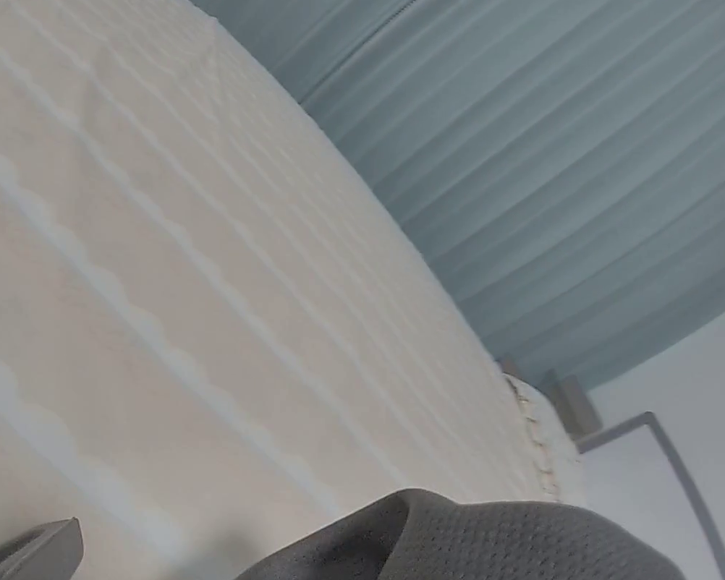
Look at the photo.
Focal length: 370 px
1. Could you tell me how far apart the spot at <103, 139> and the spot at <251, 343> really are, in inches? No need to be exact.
7 inches
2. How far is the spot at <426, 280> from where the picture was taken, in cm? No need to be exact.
98 centimeters
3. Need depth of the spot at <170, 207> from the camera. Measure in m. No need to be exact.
0.23 meters
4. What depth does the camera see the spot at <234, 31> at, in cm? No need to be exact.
124 centimeters
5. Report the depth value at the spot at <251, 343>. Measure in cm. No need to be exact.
22 centimeters
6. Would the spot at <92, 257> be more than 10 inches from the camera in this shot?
no
